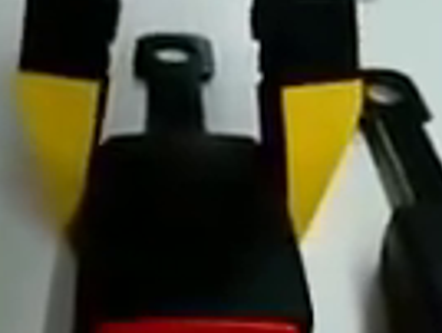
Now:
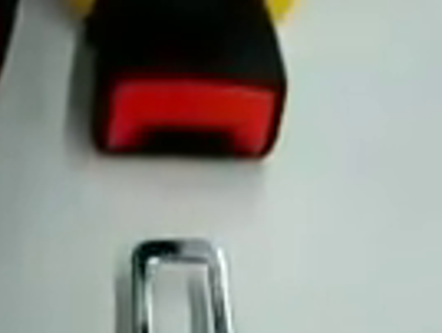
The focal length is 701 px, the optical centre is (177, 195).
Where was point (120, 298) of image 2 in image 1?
out of view
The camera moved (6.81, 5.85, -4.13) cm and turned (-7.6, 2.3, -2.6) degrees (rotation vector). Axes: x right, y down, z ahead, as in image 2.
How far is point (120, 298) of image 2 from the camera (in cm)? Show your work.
Match in image 1: out of view, so can't triangulate
Depth by eye: about 16.8 cm
